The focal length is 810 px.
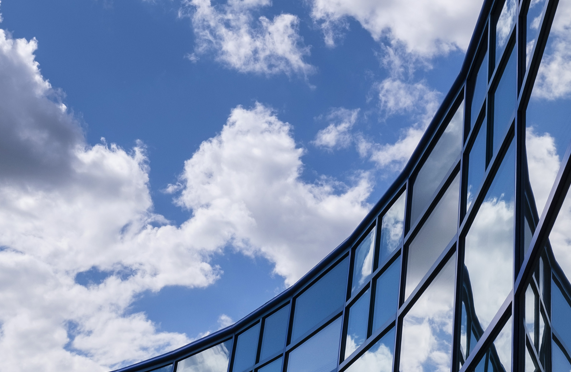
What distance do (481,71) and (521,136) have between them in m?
4.06

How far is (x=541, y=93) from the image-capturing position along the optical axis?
28.5 ft

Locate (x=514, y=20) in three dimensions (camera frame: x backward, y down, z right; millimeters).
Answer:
(-10769, -2255, 3135)

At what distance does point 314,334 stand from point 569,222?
11.4m

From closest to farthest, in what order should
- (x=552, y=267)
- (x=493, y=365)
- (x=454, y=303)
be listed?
1. (x=552, y=267)
2. (x=493, y=365)
3. (x=454, y=303)

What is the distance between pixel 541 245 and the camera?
813 centimetres

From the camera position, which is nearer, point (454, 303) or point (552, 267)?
point (552, 267)

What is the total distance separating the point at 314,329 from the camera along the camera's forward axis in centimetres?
1824

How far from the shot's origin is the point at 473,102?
13.5m

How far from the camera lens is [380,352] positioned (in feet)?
48.4

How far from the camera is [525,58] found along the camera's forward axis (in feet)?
32.0

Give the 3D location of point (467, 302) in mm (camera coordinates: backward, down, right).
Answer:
(-11346, 1611, 2541)

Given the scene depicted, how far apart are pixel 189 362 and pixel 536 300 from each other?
14835 mm

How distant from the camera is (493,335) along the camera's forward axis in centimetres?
970

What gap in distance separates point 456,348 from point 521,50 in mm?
4282

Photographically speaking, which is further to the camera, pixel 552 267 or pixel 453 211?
pixel 453 211

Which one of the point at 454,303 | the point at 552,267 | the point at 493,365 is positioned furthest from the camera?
the point at 454,303

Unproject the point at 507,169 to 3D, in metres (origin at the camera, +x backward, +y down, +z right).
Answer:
(-10.26, -0.21, 2.84)

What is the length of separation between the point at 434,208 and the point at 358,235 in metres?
4.13

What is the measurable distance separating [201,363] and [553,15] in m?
15.3

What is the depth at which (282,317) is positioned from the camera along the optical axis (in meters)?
19.7

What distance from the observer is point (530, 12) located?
32.4 ft
